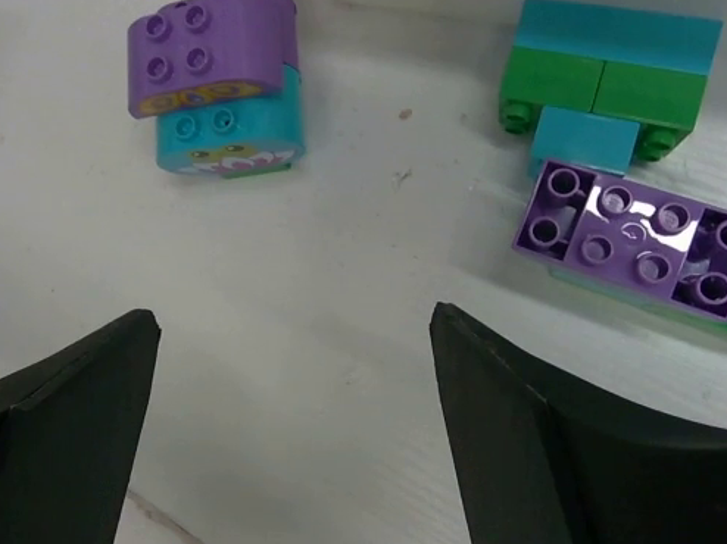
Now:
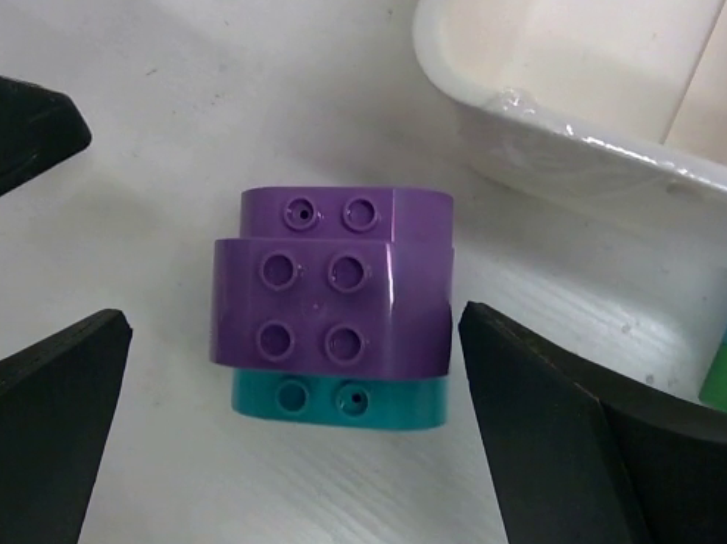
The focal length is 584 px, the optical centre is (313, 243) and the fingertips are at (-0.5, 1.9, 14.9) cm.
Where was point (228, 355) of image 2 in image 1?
[134, 91]
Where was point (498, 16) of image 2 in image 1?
out of view
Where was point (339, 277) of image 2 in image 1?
[191, 20]
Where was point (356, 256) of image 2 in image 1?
[200, 4]
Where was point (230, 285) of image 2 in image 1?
[133, 48]
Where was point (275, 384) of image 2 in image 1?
[174, 121]
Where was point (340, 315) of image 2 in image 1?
[194, 42]
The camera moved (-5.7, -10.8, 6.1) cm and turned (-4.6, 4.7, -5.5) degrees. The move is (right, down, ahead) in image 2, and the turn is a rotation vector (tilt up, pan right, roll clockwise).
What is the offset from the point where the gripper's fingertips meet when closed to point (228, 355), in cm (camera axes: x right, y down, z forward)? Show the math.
In image 1: (134, 91)
Lens distortion: small
With the camera's turn undone = (134, 91) rotated by (4.6, -4.7, 5.5) degrees = (93, 15)
Shift in y = 15 - 355 = -340 px
Pixels from centre = 15 - 243 = -228 px
Depth = (focal length × move down - pixels from centre × move ahead) / shift = (584 × (-10.8) - (-228) × 6.1) / (-340) = (-6307.2 - (-1390.8)) / (-340) = -4916.4 / (-340) = 14.5 cm
Right of the camera = (x - centre x) × depth / focal length = (228 - 313) × 14.5 / 584 = -2.1 cm
Down from the camera = (y - centre y) × depth / focal length = (355 - 243) × 14.5 / 584 = 2.8 cm
From the fingertips = (right, down, depth) - fingertips = (-2.1, 2.8, 14.5) - (-0.5, 1.9, 14.9) = (-1.6, 0.9, -0.4) cm
Between the fingers? yes
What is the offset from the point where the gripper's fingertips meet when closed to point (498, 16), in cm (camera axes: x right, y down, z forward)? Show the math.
In image 1: out of view, so can't triangulate
Depth ≈ 17.6 cm
Right of the camera = (x - centre x) × depth / focal length = (498 - 313) × 17.6 / 584 = 5.6 cm
Down from the camera = (y - centre y) × depth / focal length = (16 - 243) × 17.6 / 584 = -6.8 cm
From the fingertips = (right, down, depth) - fingertips = (5.6, -6.8, 17.6) - (-0.5, 1.9, 14.9) = (6.1, -8.7, 2.7) cm
Between the fingers? no
